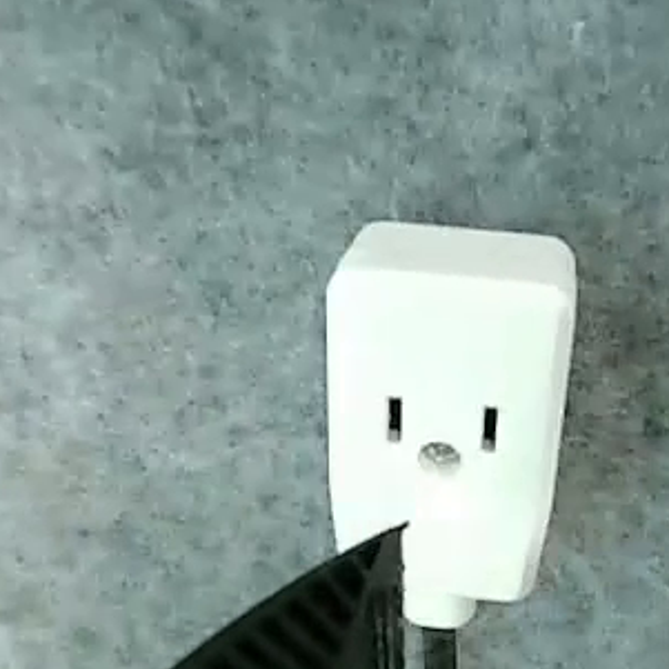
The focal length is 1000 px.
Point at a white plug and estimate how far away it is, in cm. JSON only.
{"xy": [447, 318], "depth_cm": 11.7}
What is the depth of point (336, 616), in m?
0.111
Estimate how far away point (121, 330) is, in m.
0.147
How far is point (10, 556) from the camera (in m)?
0.163
